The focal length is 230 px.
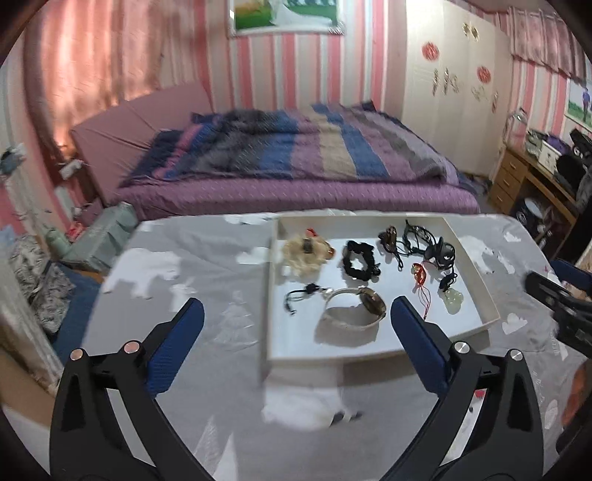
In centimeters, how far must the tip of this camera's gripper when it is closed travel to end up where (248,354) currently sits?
17.1

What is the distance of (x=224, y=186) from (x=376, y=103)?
2.386 meters

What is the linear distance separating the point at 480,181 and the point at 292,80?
8.943 feet

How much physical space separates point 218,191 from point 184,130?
0.796 meters

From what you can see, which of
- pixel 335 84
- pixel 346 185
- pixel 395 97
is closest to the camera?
pixel 346 185

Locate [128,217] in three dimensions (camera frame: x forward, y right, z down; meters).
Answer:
(1.033, -0.939, -0.105)

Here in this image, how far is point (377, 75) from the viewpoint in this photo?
7.089ft

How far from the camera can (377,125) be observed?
1.738 metres

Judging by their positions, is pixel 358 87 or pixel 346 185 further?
pixel 358 87

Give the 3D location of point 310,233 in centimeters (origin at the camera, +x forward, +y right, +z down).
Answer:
(38.8, 2.4, -0.5)

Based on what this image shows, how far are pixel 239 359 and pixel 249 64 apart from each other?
291.9cm

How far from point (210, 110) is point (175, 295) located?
2862mm

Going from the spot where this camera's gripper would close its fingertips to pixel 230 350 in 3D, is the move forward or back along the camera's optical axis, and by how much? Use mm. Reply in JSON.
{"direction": "forward", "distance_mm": 122}

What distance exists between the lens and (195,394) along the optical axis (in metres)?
0.203

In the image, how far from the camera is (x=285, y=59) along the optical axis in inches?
82.05

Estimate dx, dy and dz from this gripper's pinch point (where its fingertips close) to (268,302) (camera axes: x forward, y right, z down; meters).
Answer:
(0.176, -0.038, 0.057)

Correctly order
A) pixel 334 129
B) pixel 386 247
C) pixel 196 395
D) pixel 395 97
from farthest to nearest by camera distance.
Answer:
pixel 395 97 > pixel 334 129 > pixel 386 247 > pixel 196 395

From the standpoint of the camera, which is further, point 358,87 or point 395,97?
point 358,87

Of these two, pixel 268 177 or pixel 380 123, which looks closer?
pixel 268 177

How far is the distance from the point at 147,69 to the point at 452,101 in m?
3.011

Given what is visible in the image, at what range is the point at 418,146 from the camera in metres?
1.371

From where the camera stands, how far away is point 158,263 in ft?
1.163

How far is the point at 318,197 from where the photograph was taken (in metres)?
1.040

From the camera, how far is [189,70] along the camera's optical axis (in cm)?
198.7

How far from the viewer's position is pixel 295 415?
0.194m

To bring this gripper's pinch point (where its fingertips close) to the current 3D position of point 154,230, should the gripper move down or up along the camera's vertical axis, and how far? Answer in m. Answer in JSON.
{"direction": "up", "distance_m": 0.047}

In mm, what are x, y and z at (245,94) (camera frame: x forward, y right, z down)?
(2386, -624, -1743)
